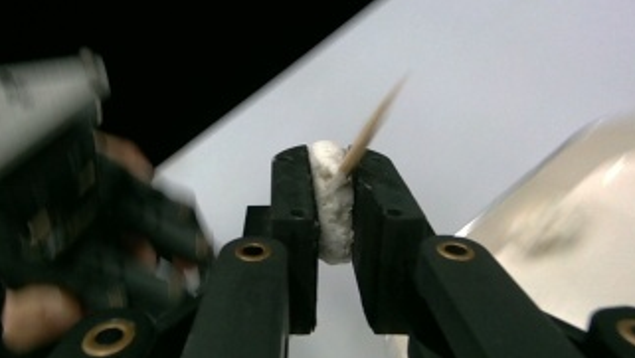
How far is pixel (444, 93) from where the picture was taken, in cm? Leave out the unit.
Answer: 31.1
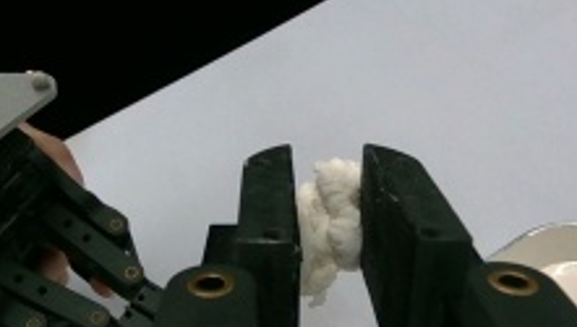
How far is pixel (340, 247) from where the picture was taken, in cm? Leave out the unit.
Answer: 9.6
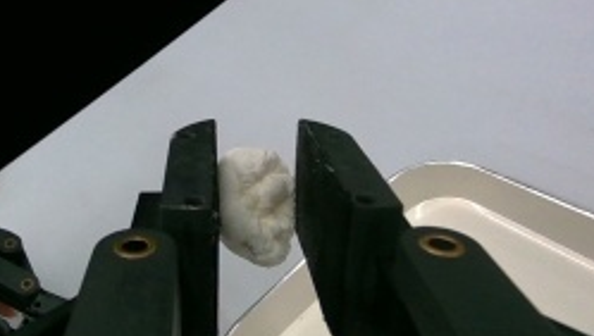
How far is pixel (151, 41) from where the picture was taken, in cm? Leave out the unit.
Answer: 112.6
